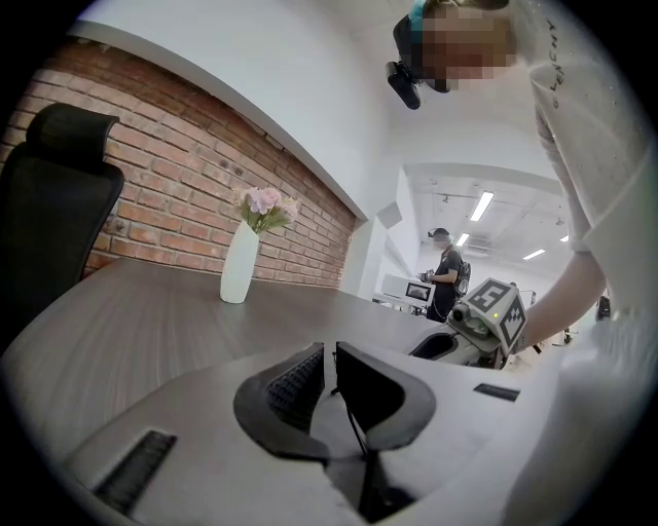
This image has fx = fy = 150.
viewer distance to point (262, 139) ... 60.4 cm
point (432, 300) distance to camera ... 156.6 cm
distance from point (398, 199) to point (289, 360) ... 159.8 cm
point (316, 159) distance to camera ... 74.7 cm
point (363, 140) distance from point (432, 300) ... 179.0 cm
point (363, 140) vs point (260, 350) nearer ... Point (260, 350)
